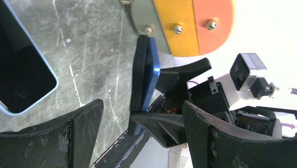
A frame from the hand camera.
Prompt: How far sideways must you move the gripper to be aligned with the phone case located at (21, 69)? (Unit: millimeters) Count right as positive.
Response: -154

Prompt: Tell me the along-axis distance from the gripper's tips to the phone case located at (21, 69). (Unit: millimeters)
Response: 51

